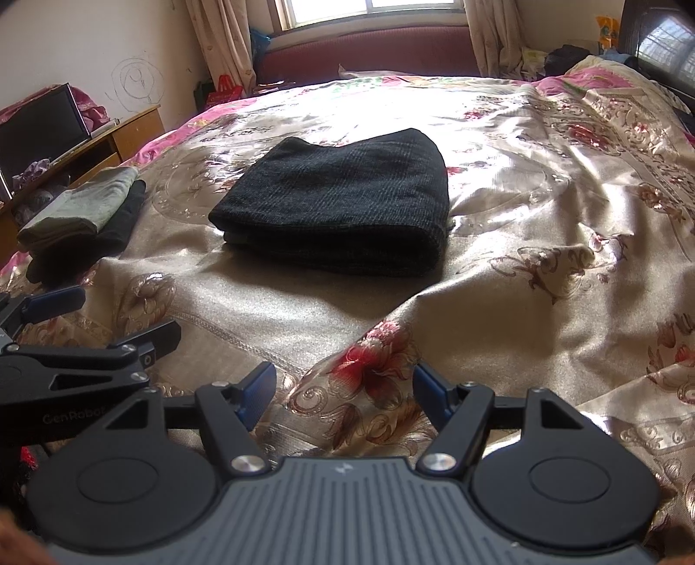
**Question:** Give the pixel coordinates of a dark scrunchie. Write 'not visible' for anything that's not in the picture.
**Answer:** not visible

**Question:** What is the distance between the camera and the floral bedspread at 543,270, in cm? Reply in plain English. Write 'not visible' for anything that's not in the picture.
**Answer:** It's about 21 cm away.

